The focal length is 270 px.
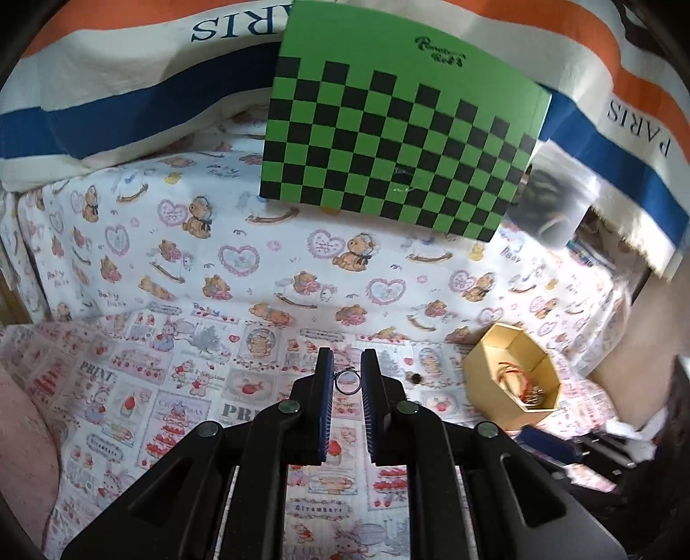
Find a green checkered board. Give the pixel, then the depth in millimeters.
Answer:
(397, 142), 135 millimeters

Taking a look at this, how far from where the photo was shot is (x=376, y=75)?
0.353 ft

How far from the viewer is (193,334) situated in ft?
0.734

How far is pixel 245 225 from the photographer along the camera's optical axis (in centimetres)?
19.0

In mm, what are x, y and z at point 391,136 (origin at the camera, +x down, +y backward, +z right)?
(-86, -133, 28)

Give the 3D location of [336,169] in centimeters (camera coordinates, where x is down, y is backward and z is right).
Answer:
(-7.0, -14.7, -0.4)

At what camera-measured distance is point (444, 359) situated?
0.878ft

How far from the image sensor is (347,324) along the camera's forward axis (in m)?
0.263

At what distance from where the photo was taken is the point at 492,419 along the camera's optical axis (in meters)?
0.207

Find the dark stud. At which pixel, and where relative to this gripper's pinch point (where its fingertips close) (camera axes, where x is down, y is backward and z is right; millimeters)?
(416, 378), offset (53, -109, 72)

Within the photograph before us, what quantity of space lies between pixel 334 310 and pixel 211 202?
0.146m

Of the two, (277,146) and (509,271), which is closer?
(277,146)

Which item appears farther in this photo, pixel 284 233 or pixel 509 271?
pixel 509 271

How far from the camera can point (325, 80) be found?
0.110 meters

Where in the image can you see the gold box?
[492,371]

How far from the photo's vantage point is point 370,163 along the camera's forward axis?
14.4cm

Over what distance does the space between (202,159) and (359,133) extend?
16.1cm

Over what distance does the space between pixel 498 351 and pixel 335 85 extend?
33.0cm

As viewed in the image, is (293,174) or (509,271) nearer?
(293,174)

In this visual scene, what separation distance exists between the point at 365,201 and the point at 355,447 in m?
0.177

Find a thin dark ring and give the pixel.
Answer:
(347, 381)
